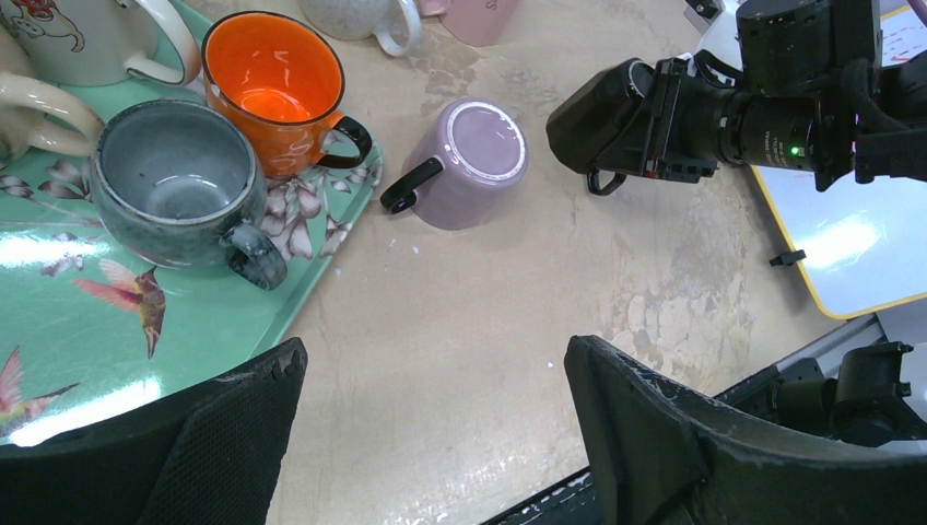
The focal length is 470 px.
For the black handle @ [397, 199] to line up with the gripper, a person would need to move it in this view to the right.
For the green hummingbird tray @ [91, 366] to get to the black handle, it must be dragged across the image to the right.
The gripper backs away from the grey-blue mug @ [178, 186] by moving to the right.
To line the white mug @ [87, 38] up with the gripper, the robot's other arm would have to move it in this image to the right.
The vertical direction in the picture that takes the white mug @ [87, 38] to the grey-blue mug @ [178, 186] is down.
